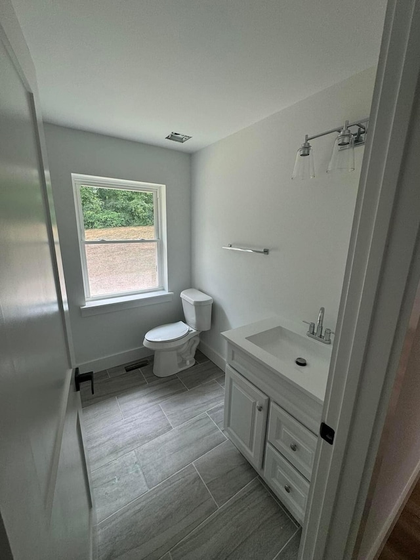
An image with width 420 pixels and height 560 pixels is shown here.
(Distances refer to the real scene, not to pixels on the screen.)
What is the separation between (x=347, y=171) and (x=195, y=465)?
2015mm

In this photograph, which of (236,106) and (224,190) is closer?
(236,106)

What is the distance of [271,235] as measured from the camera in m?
1.71

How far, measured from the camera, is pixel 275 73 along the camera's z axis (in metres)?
1.16

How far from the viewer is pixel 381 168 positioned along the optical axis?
1.58 feet

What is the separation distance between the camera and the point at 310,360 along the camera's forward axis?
4.50 feet

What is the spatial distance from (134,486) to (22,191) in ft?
5.49

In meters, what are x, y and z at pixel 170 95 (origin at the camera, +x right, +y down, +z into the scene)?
(-0.24, -1.11, 1.34)

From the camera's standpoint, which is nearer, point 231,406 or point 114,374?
point 231,406

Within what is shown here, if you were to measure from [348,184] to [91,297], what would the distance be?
2.36 meters

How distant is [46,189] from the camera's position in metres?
0.71

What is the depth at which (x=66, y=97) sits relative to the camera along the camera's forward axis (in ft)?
4.59

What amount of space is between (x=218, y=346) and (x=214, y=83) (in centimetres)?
221

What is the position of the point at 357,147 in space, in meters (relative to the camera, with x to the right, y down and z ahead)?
(0.78, -0.70, 1.17)

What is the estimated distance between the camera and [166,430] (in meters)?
1.71

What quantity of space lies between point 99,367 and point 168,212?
1818 millimetres

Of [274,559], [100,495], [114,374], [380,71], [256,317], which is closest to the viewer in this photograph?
[380,71]

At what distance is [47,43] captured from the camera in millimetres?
986

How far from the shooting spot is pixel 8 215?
1.27ft

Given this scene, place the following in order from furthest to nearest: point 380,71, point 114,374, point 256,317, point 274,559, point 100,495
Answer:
1. point 114,374
2. point 256,317
3. point 100,495
4. point 274,559
5. point 380,71

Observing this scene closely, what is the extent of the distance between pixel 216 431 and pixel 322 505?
113 cm

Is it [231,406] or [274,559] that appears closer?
[274,559]

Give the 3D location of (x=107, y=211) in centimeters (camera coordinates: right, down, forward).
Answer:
(-102, -69, 222)
